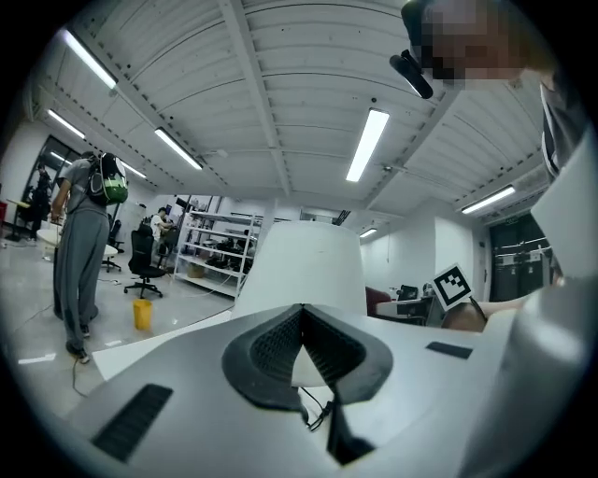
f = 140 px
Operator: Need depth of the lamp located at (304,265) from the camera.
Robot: 0.15 metres.
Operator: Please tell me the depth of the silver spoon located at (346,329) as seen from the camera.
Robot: I don't see the silver spoon anywhere in the frame.
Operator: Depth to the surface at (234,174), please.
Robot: 3.06 metres.
